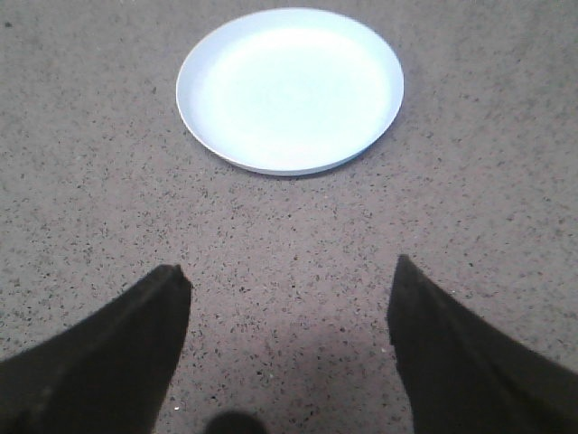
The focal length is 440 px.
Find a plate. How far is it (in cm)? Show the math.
Position in the image: (289, 89)
Edges: (176, 92), (403, 92)
Size in pixels = 403 − 176 = 227 px
True size ≈ 18.2 cm
Distance = focal length × true size / size in pixels = 440 × 18.2 / 227 = 35.3 cm
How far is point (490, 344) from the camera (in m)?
0.079
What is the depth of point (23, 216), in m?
0.325
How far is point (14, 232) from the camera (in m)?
0.318
